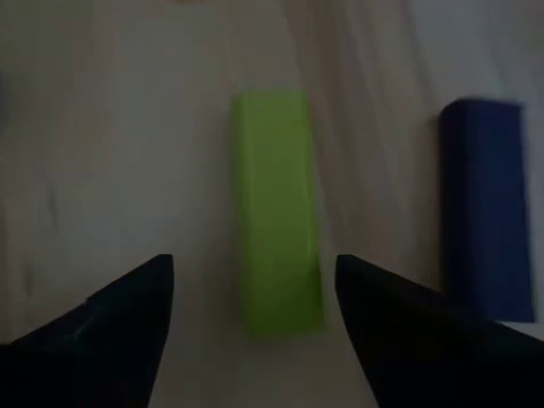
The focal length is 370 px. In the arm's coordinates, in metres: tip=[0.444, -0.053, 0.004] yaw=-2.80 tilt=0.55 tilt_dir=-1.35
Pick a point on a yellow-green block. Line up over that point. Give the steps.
Yellow-green block: at (278, 211)
Going straight down, the gripper lands at: (257, 268)
Offset right in the image ≈ 0.006 m
Offset up in the image ≈ 0.016 m
Image right, in the arm's axes = (cos(yaw), sin(yaw)) = (cos(-2.80), sin(-2.80)) = (-0.942, -0.335)
Image up, in the arm's axes = (-sin(yaw), cos(yaw)) = (0.335, -0.942)
Move = offset right × image right + offset up × image up = 0.006 × (-0.942, -0.335) + 0.016 × (0.335, -0.942) = (0.000, -0.017) m
Target = tip + move = (0.444, -0.053) + (0.000, -0.017) = (0.444, -0.070) m
Length of the move = √(0.000² + (-0.017)²) = 0.017 m
Already lined up (within 0.02 m)? 0.017 < 0.02, so yes
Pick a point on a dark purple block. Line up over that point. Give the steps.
Dark purple block: at (485, 204)
Going straight down, the gripper lands at: (257, 268)
Offset right in the image ≈ 0.077 m
Offset up in the image ≈ 0.020 m
Image right, in the arm's axes = (cos(yaw), sin(yaw)) = (cos(-2.80), sin(-2.80)) = (-0.942, -0.335)
Image up, in the arm's axes = (-sin(yaw), cos(yaw)) = (0.335, -0.942)
Move = offset right × image right + offset up × image up = 0.077 × (-0.942, -0.335) + 0.020 × (0.335, -0.942) = (-0.066, -0.045) m
Target = tip + move = (0.444, -0.053) + (-0.066, -0.045) = (0.378, -0.098) m
Length of the move = √((-0.066)² + (-0.045)²) = 0.080 m
Already lined up (within 0.02 m)? 0.080 ≥ 0.02, so no
